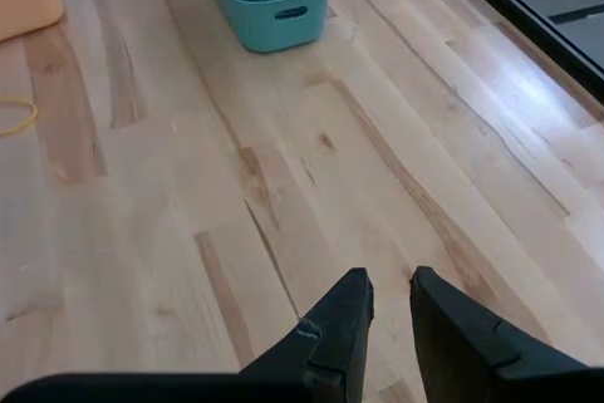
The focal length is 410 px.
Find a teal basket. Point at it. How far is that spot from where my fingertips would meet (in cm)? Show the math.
Where the fingertips would meet: at (395, 290), depth ≈ 10.9 cm
Teal basket: at (276, 23), depth ≈ 37.8 cm
Ahead = object depth - fingertip depth = 37.8 - 10.9 = 26.9 cm
Right of the fingertips ≈ -8.4 cm
Down from the fingertips ≈ -20.3 cm
Distance = √(ahead² + right² + down²) = √(26.9² + (-8.4)² + (-20.3)²) = 34.7 cm
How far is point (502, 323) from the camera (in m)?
0.075
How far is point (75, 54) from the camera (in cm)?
38.8
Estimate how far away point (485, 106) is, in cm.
39.3
